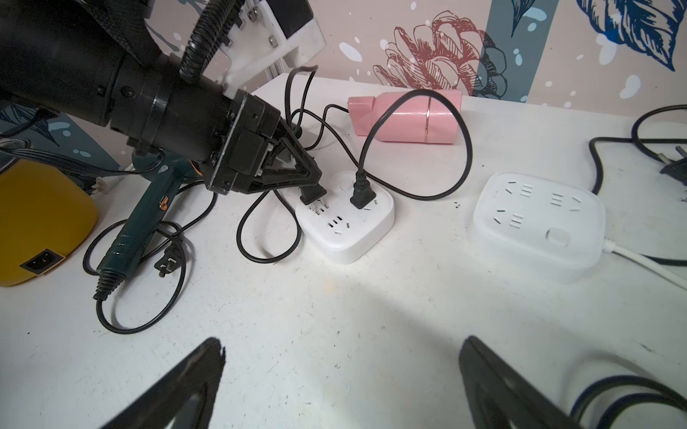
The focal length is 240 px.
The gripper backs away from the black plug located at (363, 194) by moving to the left.
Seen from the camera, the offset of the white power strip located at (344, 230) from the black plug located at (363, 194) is 2.1 centimeters to the left, 3.6 centimeters down and 0.7 centimeters back.
